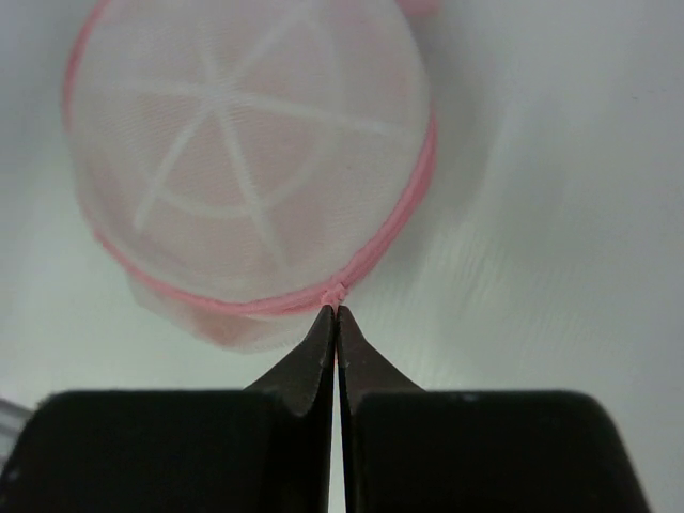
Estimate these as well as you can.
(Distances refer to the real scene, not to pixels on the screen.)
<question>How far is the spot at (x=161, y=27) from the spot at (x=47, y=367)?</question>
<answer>265 millimeters</answer>
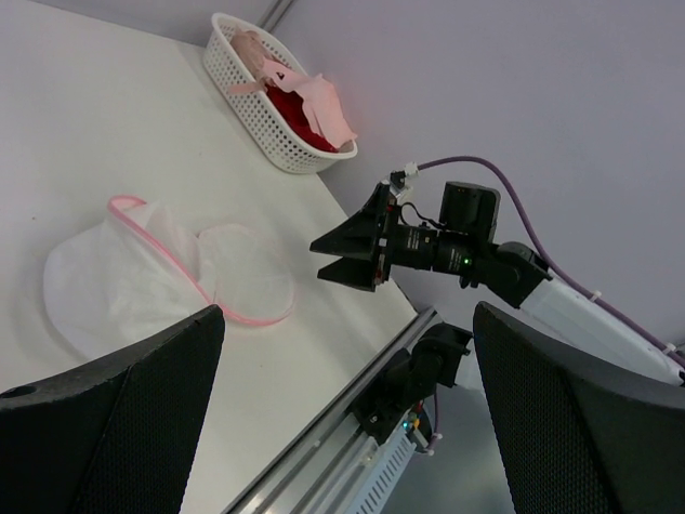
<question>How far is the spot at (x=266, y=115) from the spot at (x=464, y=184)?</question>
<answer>400 millimeters</answer>
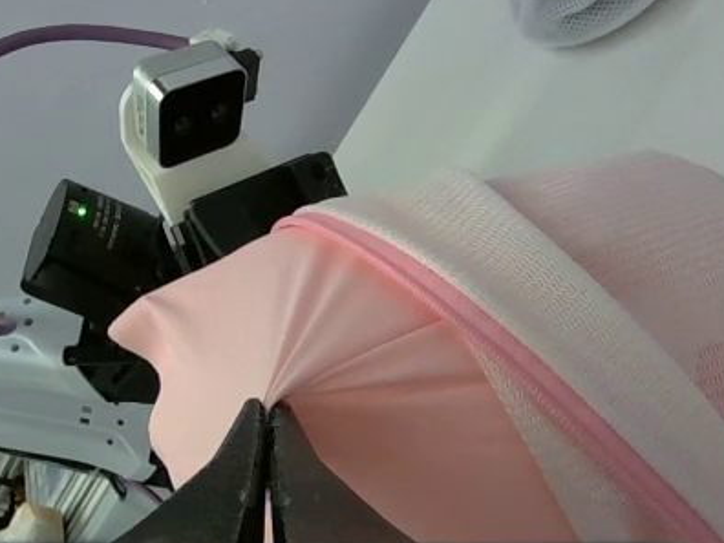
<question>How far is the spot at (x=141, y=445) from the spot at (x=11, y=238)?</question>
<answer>371 millimeters</answer>
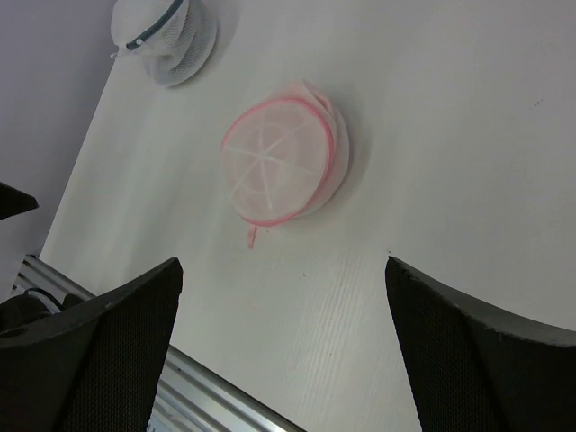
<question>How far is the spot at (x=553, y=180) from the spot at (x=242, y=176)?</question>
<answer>330 millimeters</answer>
